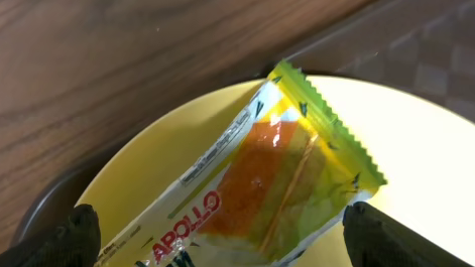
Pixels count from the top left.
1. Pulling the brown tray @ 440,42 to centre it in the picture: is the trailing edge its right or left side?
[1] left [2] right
2
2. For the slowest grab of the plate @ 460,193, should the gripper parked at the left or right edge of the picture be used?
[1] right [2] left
2
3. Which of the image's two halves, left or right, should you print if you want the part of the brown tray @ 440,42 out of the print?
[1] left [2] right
1
